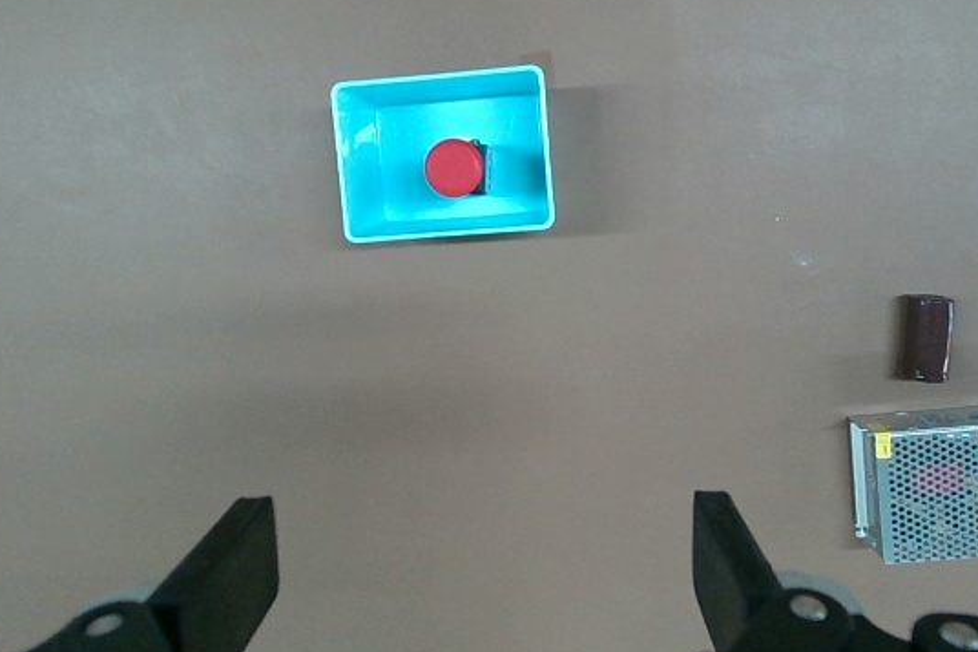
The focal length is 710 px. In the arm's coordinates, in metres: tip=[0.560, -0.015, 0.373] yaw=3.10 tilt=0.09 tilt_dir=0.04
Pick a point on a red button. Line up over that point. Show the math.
Red button: at (457, 163)
Going straight down, the gripper lands at: (562, 276)
Offset right in the picture: about -0.065 m
Offset up in the picture: about 0.086 m
Picture right, in the arm's axes = (cos(yaw), sin(yaw)) = (cos(3.10), sin(3.10)) = (-0.999, 0.042)
Picture up, in the arm's axes = (-sin(yaw), cos(yaw)) = (-0.042, -0.999)
Move = offset right * picture right + offset up * picture up = -0.065 * (-0.999, 0.042) + 0.086 * (-0.042, -0.999) = (0.061, -0.089) m
Goal = tip + move = (0.560, -0.015) + (0.061, -0.089) = (0.621, -0.104) m
Distance to move = sqrt(0.061^2 + (-0.089)^2) = 0.108 m
Already lined up (within 0.02 m)? 0.108 >= 0.02, so no
